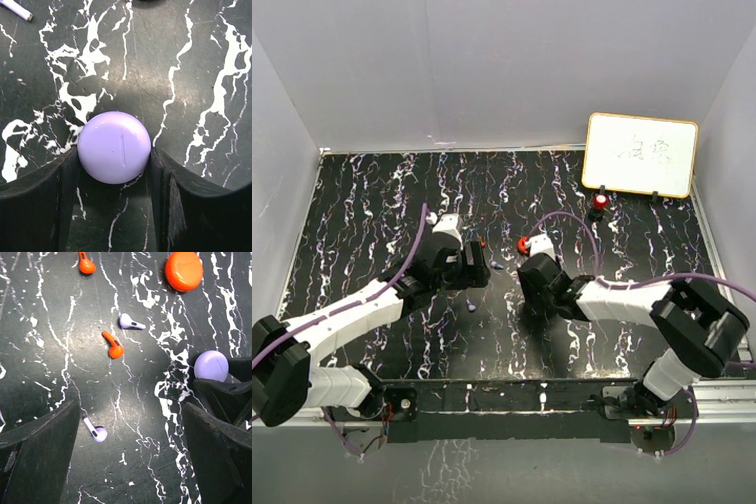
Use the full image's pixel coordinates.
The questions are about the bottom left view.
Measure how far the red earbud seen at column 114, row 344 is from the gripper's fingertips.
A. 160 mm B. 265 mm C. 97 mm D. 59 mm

C.

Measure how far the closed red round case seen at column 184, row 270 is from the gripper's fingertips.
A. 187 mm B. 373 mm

A.

